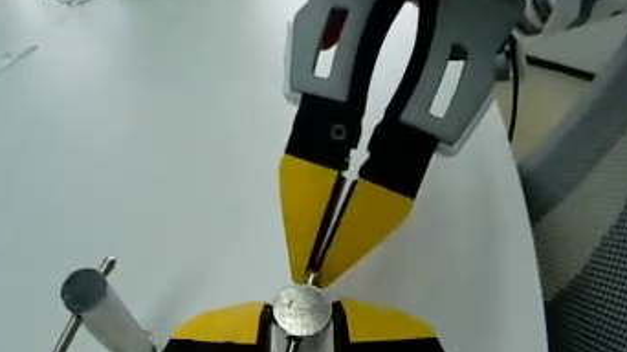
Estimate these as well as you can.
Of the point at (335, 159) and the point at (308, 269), the point at (335, 159) is higher.
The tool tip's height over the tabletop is 64 millimeters.
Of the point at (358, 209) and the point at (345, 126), the point at (345, 126) is higher.
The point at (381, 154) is 98 millimeters above the tabletop.
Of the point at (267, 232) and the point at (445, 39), the point at (445, 39) is higher.
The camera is 181 millimeters above the tabletop.
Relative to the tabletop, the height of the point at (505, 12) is 143 millimeters.
